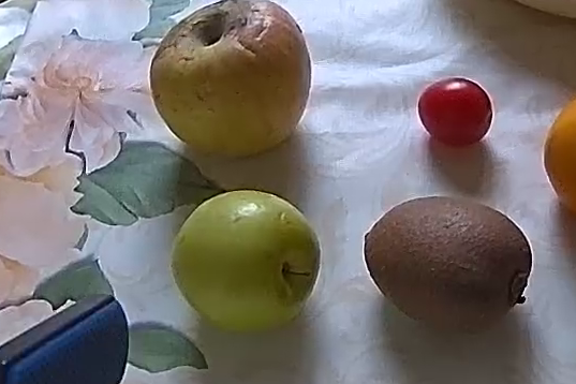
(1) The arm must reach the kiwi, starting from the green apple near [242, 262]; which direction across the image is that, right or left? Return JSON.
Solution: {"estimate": "right"}
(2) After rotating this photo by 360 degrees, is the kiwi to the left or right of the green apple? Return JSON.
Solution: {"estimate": "right"}
